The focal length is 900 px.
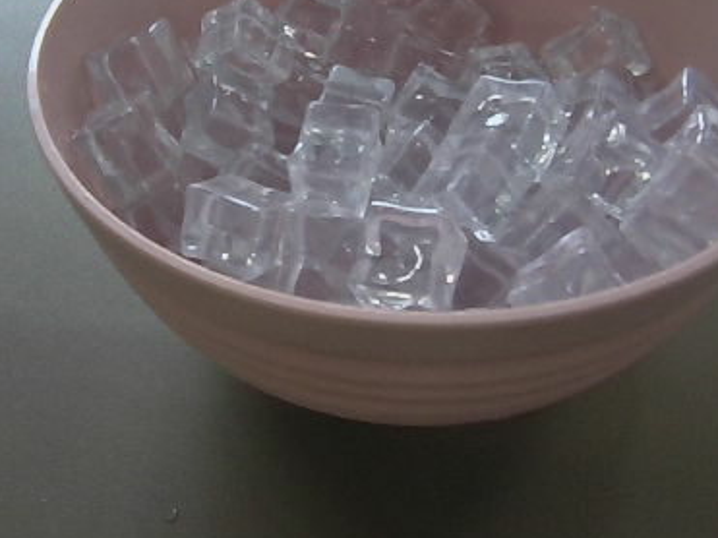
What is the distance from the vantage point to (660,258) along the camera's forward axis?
204 millimetres

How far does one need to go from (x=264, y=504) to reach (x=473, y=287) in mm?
85

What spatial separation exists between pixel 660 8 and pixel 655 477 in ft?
0.457

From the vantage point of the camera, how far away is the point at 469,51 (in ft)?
0.984

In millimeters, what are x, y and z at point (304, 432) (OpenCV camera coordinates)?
(-16, 47, 264)

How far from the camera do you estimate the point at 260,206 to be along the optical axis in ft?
0.726

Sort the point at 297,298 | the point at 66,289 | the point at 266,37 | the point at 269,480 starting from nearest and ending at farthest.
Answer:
the point at 297,298 < the point at 269,480 < the point at 266,37 < the point at 66,289

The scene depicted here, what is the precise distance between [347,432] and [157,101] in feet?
0.360

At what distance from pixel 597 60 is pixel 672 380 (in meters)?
0.100

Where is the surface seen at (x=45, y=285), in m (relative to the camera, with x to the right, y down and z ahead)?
(-0.106, 0.006, 0.300)

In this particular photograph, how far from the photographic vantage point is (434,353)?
0.580ft

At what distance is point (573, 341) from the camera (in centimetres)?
18.2

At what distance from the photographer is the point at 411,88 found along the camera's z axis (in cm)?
28.5

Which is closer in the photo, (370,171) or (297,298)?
(297,298)

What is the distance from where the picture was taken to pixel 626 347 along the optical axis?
0.195 metres

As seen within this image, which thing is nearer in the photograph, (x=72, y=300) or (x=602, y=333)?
(x=602, y=333)

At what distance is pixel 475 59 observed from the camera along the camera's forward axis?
0.295 meters

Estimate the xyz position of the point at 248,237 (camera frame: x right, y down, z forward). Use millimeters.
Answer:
(-26, -8, 213)

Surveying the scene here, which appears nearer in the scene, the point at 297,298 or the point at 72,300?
the point at 297,298

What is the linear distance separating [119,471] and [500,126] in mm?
145

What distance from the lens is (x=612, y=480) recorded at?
255 mm

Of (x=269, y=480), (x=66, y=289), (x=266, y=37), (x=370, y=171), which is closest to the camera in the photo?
(x=370, y=171)

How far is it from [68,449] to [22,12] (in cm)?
24.2
